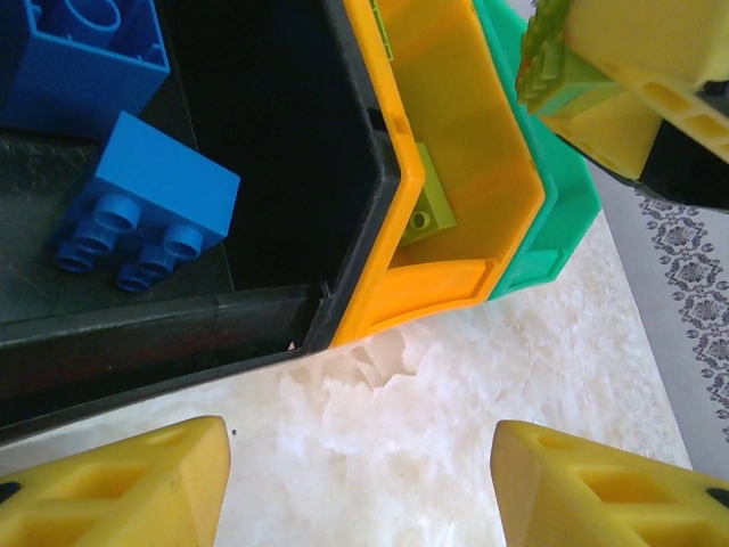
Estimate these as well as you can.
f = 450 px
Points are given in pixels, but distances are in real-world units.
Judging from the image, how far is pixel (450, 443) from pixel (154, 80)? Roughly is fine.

21 cm

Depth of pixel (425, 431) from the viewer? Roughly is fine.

23 cm

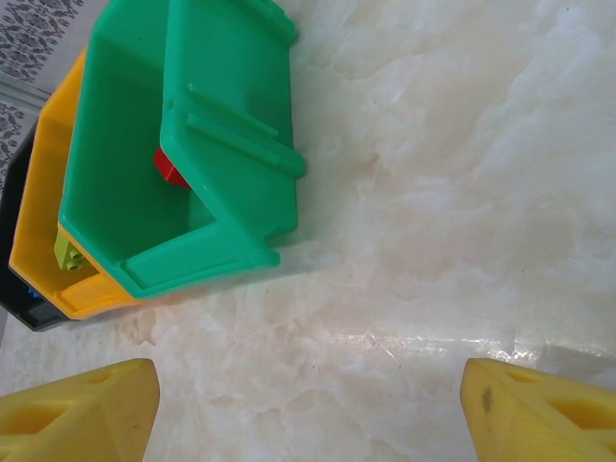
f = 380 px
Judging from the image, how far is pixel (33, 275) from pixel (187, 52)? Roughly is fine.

24 cm

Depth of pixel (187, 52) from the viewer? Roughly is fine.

16 cm

